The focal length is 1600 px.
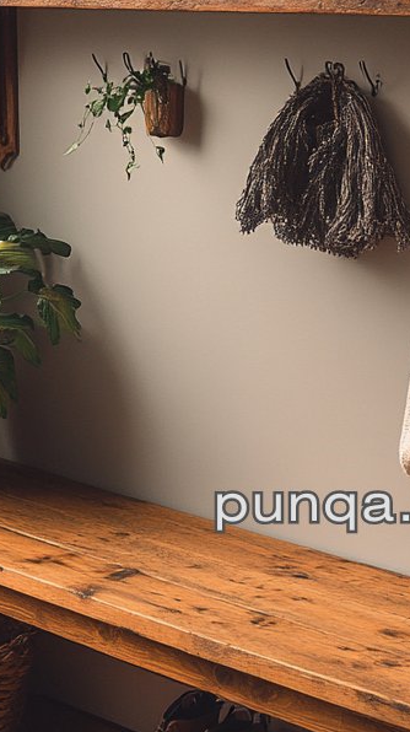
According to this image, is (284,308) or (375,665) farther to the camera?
(284,308)

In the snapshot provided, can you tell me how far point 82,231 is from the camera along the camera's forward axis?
3.23 m

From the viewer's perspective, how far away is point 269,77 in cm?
283

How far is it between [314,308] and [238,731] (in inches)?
31.2

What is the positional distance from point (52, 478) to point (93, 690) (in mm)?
461

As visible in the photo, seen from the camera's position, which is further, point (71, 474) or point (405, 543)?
point (71, 474)

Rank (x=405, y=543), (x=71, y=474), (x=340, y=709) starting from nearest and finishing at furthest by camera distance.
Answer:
(x=340, y=709) → (x=405, y=543) → (x=71, y=474)

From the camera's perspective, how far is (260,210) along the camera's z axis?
8.94 feet

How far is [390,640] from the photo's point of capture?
2.47m

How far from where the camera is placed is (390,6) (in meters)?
2.35

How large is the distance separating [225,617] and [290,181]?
74cm

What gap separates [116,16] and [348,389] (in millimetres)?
854

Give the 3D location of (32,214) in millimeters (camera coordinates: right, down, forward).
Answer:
(-359, -315, 3338)

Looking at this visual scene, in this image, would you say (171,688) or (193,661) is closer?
(193,661)

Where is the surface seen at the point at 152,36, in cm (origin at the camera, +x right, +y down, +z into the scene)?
(-10, -61, 301)

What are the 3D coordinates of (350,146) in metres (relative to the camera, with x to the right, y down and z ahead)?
(0.24, -0.36, 2.64)

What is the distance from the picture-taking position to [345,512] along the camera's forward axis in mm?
2861

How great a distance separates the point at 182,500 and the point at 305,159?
0.77m

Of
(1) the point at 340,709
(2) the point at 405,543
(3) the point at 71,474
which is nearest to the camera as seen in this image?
(1) the point at 340,709

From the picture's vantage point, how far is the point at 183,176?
3.01m

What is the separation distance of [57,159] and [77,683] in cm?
110

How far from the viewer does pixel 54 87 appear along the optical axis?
322cm

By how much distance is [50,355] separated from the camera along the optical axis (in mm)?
3337
